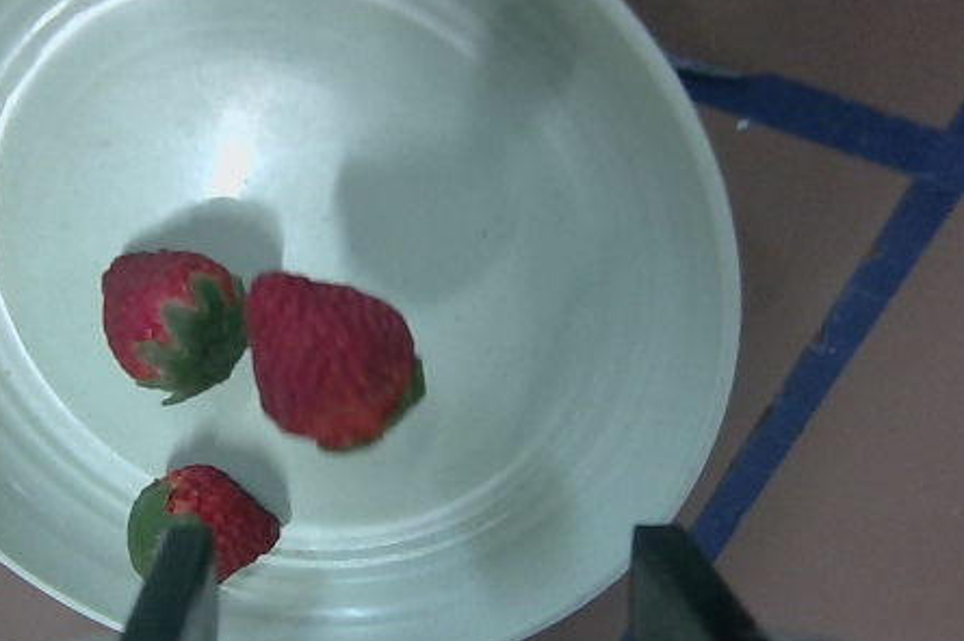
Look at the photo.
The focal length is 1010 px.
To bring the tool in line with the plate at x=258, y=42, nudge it left.
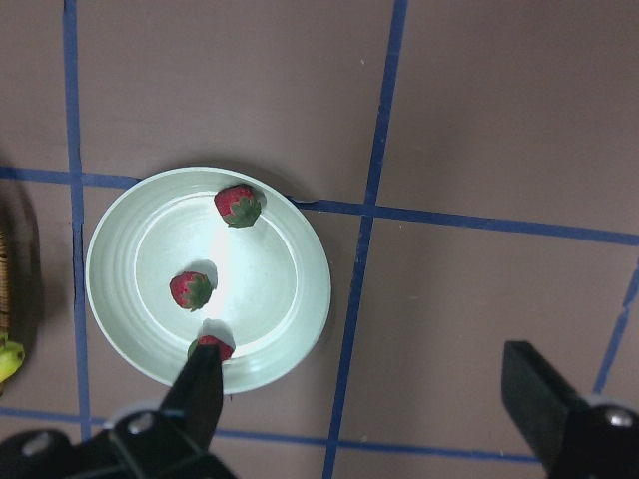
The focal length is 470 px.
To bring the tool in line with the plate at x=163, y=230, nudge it left.
